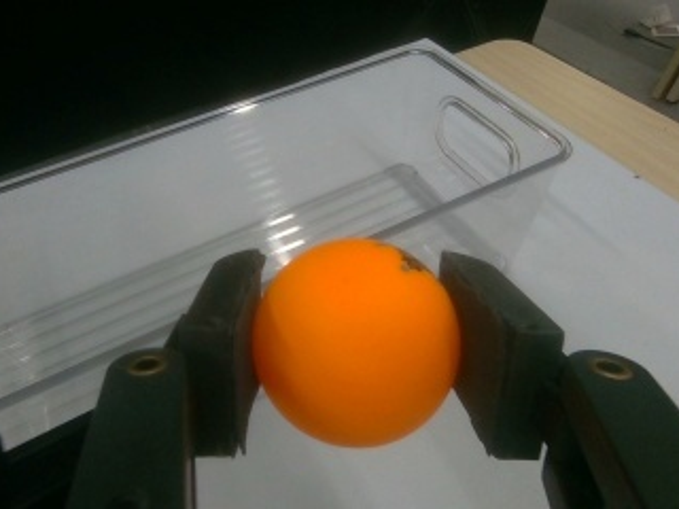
Prompt: Judging from the image, how far is the bin @ (177, 200) from the orange ball @ (353, 340)?
(A) 17 cm
(B) 9 cm
(C) 3 cm
(D) 5 cm
Response: (A) 17 cm

Prompt: Depth estimate for the orange ball @ (353, 340), please.
(A) 8 cm
(B) 11 cm
Response: (A) 8 cm

Prompt: Tell me whether the bin @ (177, 200) is closer to the camera than the spot at (319, 346).
(A) Yes
(B) No
Response: (B) No

Prompt: Which of the spot at (450, 338) and the spot at (467, 147) is at the greater distance from the camera?
(A) the spot at (467, 147)
(B) the spot at (450, 338)
Response: (A) the spot at (467, 147)

Prompt: How far are the spot at (249, 200) and the spot at (467, 147) from each other?
(A) 12 cm
(B) 17 cm
(C) 6 cm
(D) 8 cm
Response: (A) 12 cm

Prompt: What distance separates the spot at (109, 79) from the spot at (614, 196)?
(A) 113 cm
(B) 210 cm
(C) 61 cm
Response: (A) 113 cm

